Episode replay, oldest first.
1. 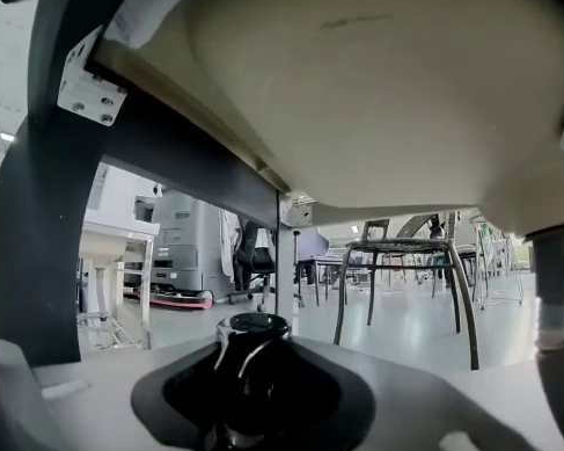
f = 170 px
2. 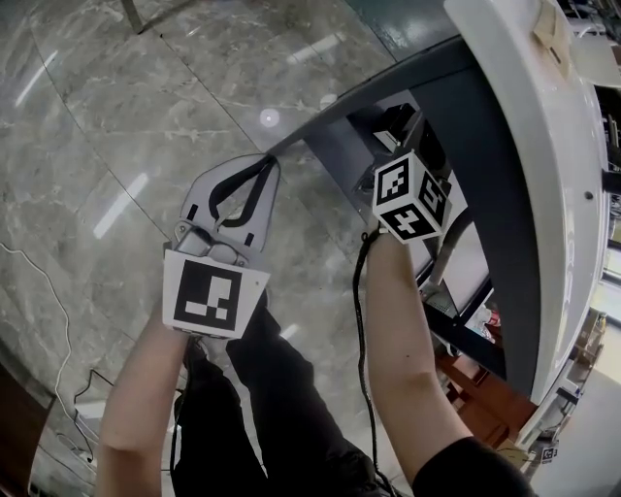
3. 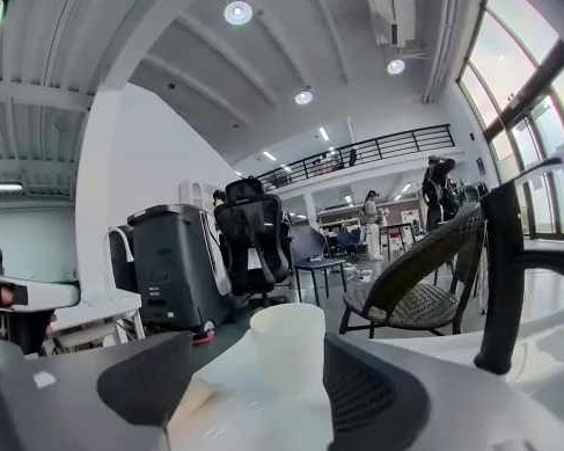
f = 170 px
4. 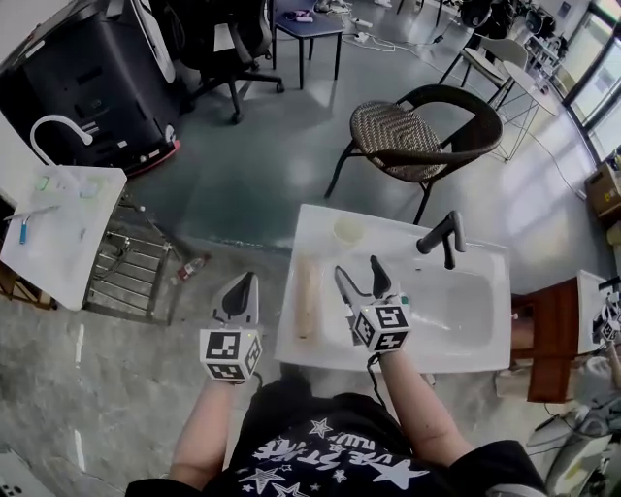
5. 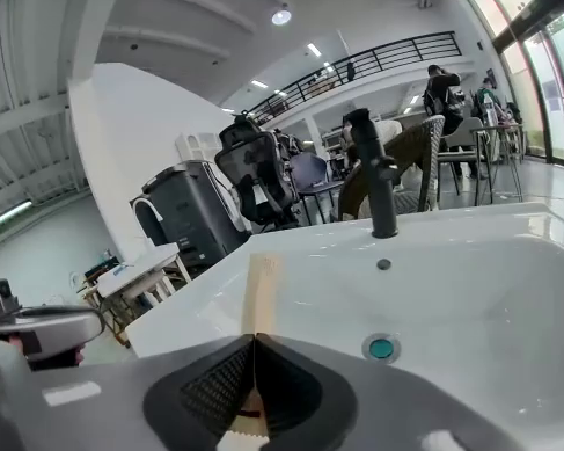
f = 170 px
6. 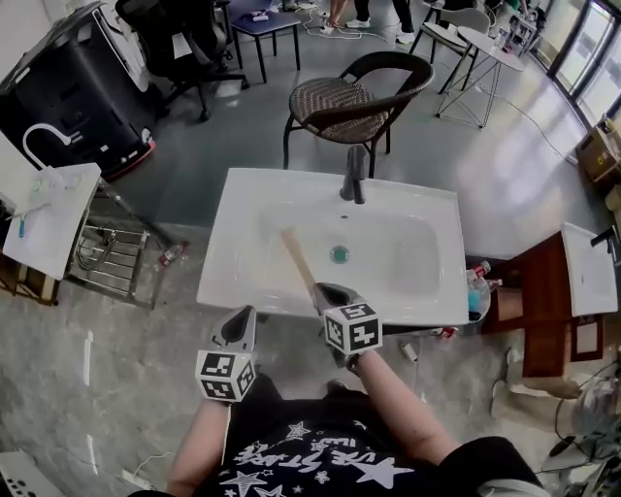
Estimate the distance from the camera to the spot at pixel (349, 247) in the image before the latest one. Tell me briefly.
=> About 295 mm from the camera.
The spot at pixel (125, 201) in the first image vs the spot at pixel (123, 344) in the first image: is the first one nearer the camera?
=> Nope.
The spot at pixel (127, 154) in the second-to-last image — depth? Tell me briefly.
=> I'd estimate 1763 mm.
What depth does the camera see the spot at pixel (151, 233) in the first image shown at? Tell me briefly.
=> It's about 659 mm away.
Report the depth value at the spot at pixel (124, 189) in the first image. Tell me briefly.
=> Estimated at 1062 mm.
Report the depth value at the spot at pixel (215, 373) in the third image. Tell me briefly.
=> 165 mm or so.
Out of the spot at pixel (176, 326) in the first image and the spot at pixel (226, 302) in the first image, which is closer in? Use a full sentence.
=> The spot at pixel (176, 326) in the first image is closer.
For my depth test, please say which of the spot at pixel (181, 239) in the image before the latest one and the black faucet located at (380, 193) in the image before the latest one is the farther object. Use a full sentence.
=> I think the spot at pixel (181, 239) in the image before the latest one.
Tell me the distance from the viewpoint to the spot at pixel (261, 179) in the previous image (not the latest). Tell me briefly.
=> Approximately 1426 mm.
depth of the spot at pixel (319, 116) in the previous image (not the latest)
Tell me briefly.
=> Estimated at 5525 mm.
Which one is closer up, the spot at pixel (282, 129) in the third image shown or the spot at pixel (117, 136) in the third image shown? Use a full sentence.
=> It looks like the spot at pixel (117, 136) in the third image shown is nearer.
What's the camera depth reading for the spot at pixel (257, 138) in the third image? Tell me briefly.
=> It's about 6945 mm away.
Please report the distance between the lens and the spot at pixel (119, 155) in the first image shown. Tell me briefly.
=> I'd estimate 100 mm.
